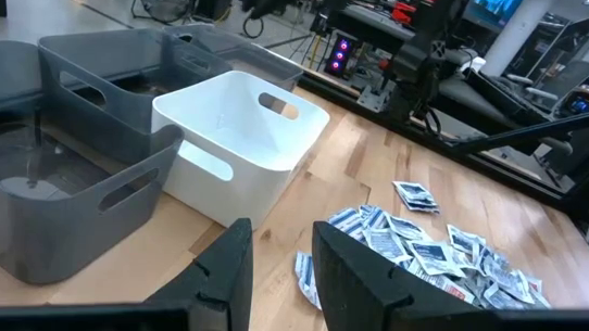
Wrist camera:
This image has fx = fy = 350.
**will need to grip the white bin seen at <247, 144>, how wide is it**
Around 139mm

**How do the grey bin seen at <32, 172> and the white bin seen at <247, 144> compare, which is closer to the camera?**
The grey bin

